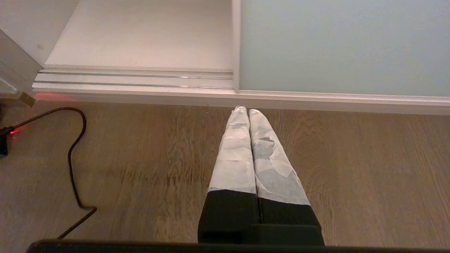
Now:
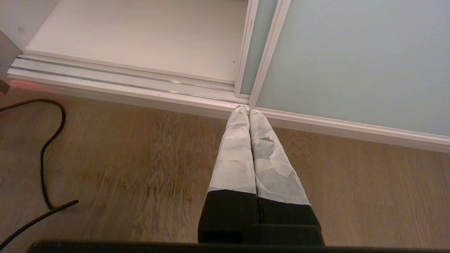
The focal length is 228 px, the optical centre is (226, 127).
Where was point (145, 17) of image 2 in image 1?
[148, 21]
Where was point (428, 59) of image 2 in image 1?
[425, 16]
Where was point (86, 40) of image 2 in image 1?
[97, 49]
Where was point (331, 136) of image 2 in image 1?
[340, 112]
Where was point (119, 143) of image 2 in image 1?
[136, 140]
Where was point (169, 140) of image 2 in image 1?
[182, 132]
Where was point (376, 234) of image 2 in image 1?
[396, 203]
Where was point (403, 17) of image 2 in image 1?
out of view
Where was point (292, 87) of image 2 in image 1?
[293, 65]
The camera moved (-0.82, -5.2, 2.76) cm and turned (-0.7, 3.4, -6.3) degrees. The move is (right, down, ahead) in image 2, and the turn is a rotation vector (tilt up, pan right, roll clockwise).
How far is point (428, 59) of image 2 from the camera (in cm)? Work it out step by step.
In image 1: (425, 16)
Lens distortion: small
Corrected for the turn = (425, 16) rotated by (0.7, -3.4, 6.3) degrees = (414, 39)
Disparity in y = 39 − 59 = -20 px
Pixels from centre = 39 − 127 = -88 px
Depth = (focal length × move down − pixels from centre × move ahead) ÷ disparity = (228 × (-5.2) − (-88) × 2.76) ÷ (-20) = (-1185.6 − (-242.88)) ÷ (-20) = -942.72 ÷ (-20) = 47.1 cm
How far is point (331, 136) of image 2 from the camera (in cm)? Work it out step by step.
In image 1: (340, 112)
Lens distortion: small
Corrected for the turn = (340, 112) rotated by (0.7, -3.4, 6.3) degrees = (325, 121)
Disparity in y = 121 − 136 = -15 px
Pixels from centre = 121 − 127 = -6 px
Depth = (focal length × move down − pixels from centre × move ahead) ÷ disparity = (228 × (-5.2) − (-6) × 2.76) ÷ (-15) = (-1185.6 − (-16.56)) ÷ (-15) = -1169.04 ÷ (-15) = 77.9 cm
